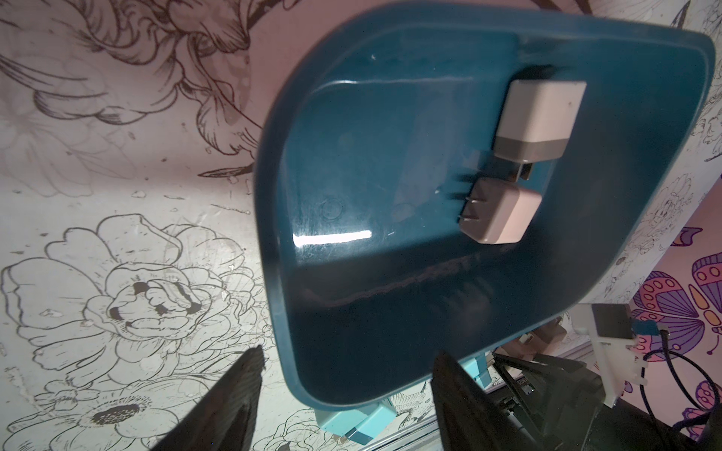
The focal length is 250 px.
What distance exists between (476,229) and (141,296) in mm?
210

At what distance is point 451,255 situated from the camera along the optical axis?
8.24 inches

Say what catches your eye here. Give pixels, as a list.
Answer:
- dark blue tray (281, 203)

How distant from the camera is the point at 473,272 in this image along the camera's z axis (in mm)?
216

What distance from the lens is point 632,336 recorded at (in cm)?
25.5

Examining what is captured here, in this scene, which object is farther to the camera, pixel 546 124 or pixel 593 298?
pixel 593 298

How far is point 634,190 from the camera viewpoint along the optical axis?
16.9cm

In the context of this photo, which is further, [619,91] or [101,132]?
[619,91]

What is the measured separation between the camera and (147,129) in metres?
0.106

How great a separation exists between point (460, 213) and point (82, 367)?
0.820 feet

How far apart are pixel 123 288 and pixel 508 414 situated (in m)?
0.565

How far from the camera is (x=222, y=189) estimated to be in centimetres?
12.6

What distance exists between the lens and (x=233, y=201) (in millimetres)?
131

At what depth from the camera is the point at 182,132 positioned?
0.363 feet

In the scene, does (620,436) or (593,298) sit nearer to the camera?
(620,436)

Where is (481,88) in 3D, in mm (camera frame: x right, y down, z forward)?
(80, -76, 154)

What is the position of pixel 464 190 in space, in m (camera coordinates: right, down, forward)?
(0.085, -0.021, 0.186)

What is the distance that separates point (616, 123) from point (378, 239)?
0.554 ft
